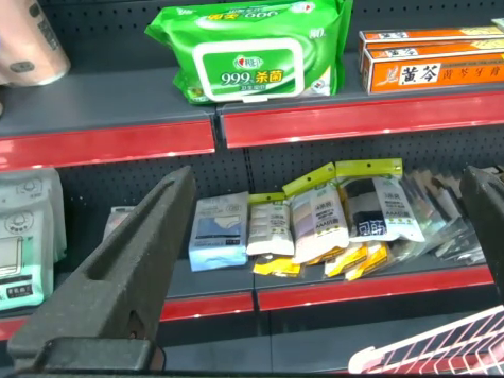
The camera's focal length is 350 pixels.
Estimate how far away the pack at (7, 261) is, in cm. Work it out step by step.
True size ≈ 21.3 cm
Edge pixels: (7, 205), (7, 309)
Apparent size = 309 − 205 = 104 px
Distance = focal length × true size / apparent size = 350 × 21.3 / 104 = 71.7 cm
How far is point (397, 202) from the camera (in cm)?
76.1
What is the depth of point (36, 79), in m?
0.487
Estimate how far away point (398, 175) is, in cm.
84.4
